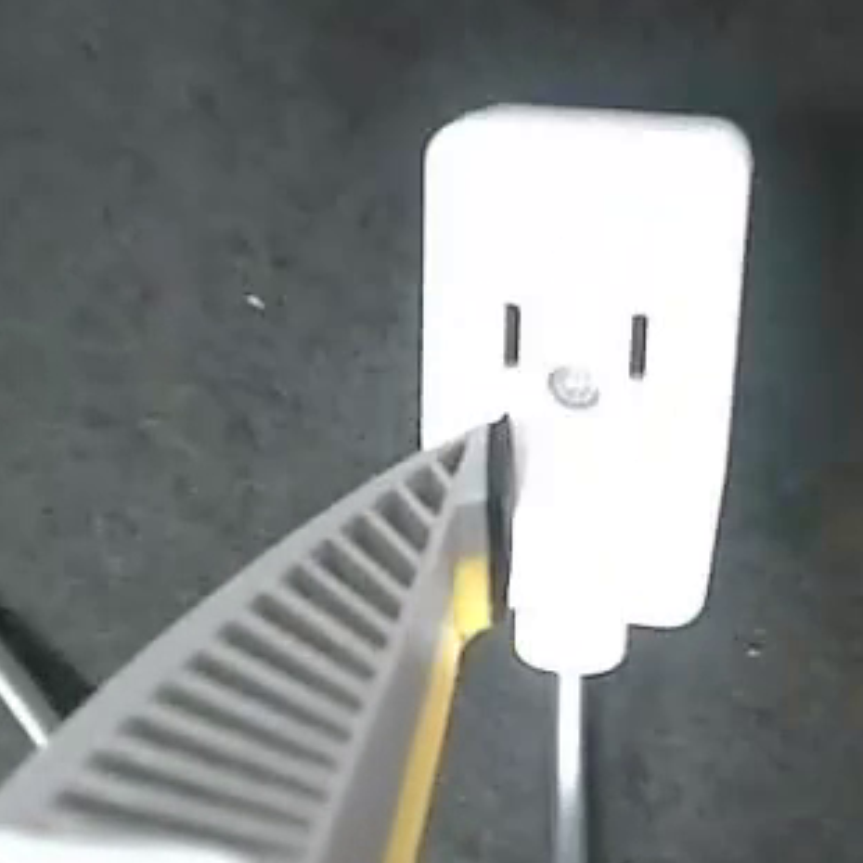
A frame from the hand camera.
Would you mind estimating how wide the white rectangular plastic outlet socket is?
approx. 1.2 inches

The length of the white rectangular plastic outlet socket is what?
approx. 2.2 inches

